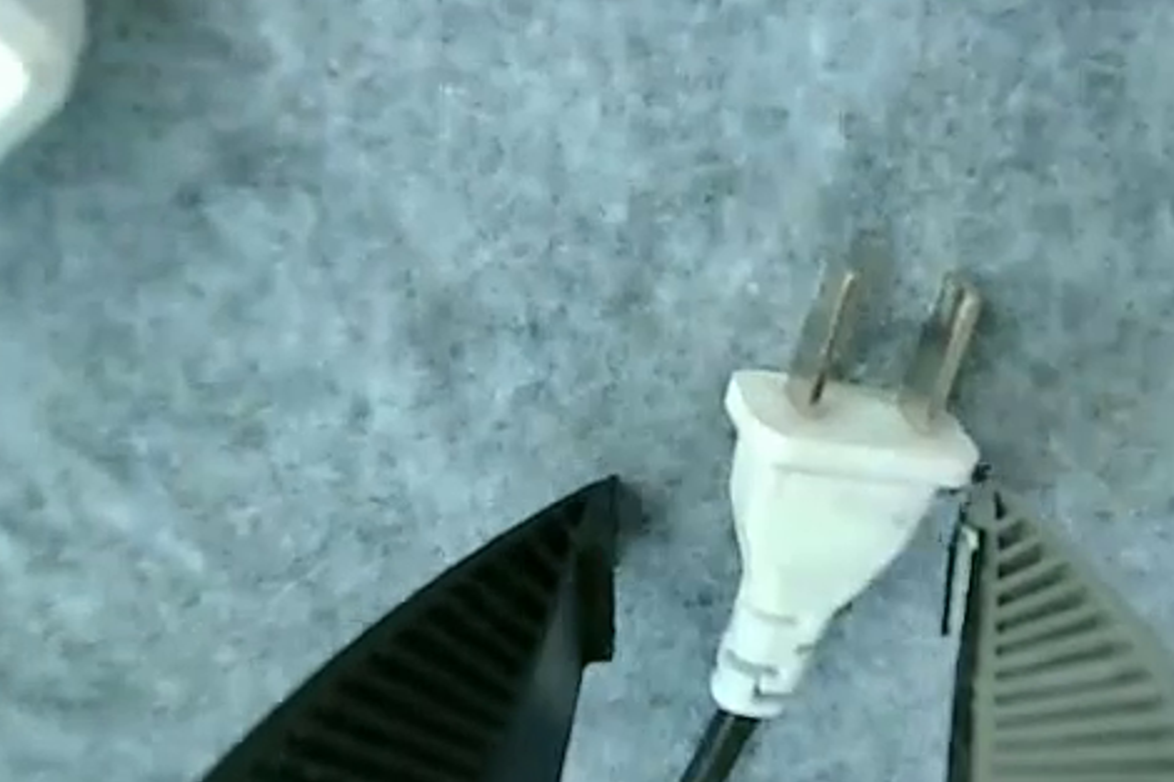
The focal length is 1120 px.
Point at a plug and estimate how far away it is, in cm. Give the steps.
Pixel: (840, 465)
Edges: (731, 490), (936, 499)
Span in the image = sqrt((936 - 731)^2 + (499 - 490)^2) = 205 px
Actual span ≈ 2.1 cm
Distance = focal length * actual span / span in the image = 1120 * 2.1 / 205 = 11.5 cm
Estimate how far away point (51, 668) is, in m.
0.123
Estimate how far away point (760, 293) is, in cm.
11.3
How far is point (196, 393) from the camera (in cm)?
10.9
